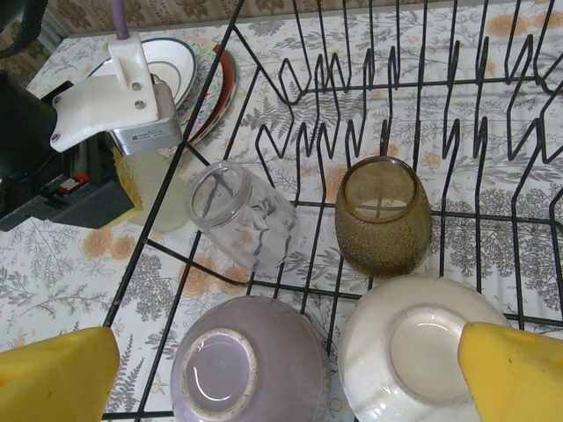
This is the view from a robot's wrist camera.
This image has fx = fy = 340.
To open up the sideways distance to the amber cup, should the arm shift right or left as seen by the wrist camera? Left.
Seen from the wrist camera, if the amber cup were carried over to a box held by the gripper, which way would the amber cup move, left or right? Left.
